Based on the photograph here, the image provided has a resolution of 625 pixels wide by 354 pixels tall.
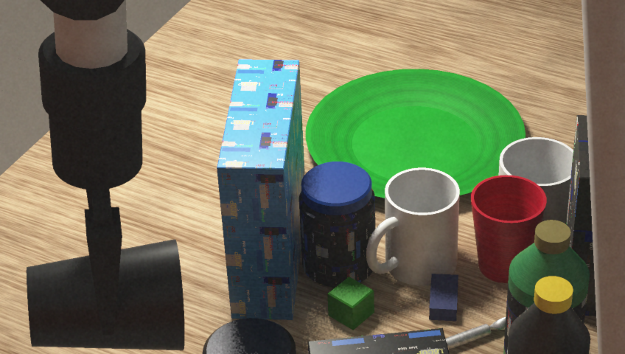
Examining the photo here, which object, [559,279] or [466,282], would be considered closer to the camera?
[559,279]

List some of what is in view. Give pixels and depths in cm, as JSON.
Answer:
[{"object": "cup", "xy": [500, 234], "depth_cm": 136.8}, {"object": "cube", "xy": [351, 303], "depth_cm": 135.7}]

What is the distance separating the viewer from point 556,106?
1.642 m

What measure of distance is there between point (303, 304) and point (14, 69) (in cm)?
195.6

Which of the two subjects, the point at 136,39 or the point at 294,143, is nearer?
the point at 136,39

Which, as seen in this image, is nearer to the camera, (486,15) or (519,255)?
(519,255)

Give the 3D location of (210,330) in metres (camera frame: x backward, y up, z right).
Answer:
(-1.380, -0.146, -0.097)

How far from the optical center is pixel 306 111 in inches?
64.99

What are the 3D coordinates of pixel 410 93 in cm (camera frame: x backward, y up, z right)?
(-165.5, 9.6, 11.2)

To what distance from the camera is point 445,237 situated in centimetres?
138.8

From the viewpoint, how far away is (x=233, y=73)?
1716mm

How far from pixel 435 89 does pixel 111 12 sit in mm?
841

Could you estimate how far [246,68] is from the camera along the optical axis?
1.395 metres

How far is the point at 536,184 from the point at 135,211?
0.422 m

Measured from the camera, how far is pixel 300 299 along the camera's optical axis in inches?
55.49

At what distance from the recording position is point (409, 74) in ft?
5.475

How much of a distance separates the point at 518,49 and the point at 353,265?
0.461 metres

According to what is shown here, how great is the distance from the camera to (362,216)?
1366mm
